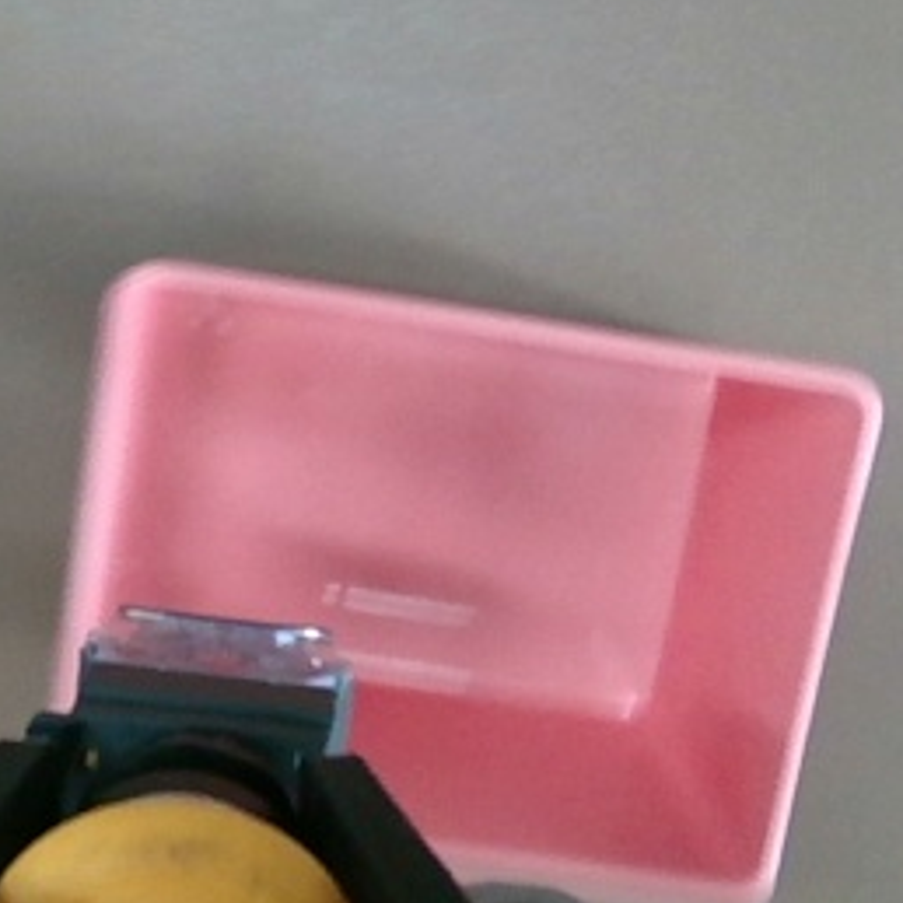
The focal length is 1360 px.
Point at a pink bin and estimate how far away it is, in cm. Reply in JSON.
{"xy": [568, 540], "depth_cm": 32.7}
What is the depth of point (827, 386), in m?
0.264
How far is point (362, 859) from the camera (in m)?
0.129
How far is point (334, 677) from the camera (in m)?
0.165
